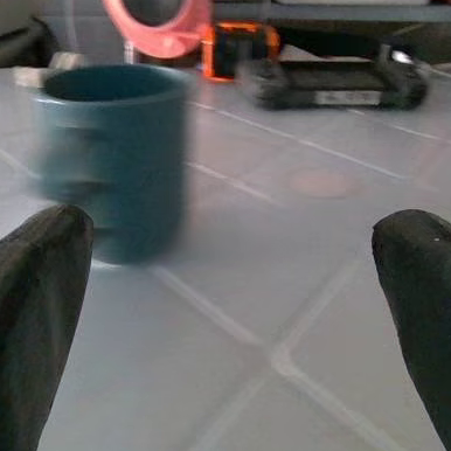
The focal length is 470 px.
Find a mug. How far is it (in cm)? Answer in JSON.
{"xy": [111, 119], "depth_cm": 20.1}
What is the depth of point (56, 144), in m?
0.21
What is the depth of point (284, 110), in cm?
49.3
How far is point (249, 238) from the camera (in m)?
0.28
